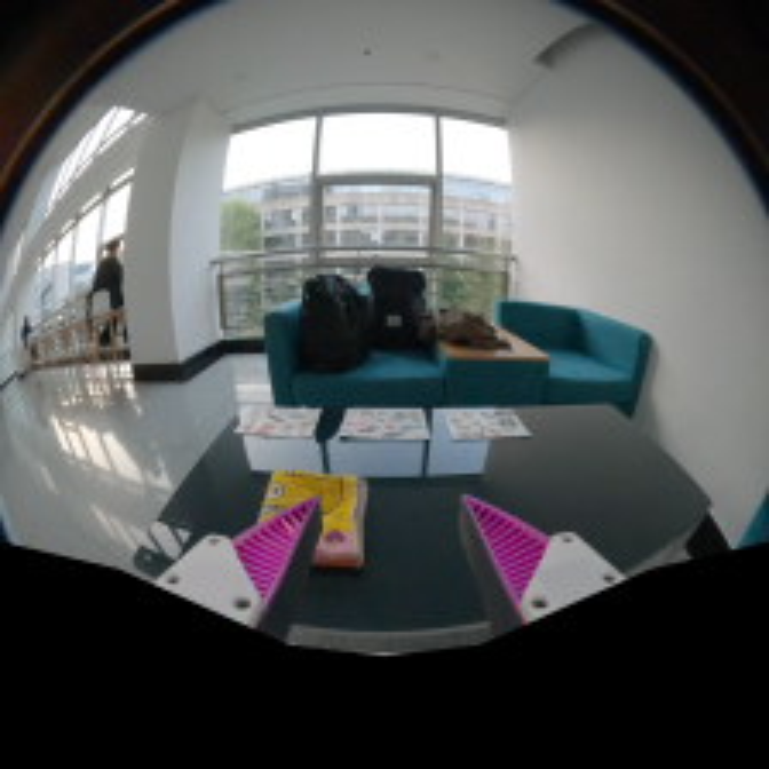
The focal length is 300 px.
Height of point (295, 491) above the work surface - 4 cm
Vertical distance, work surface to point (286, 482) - 4 cm
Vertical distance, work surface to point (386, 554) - 0 cm
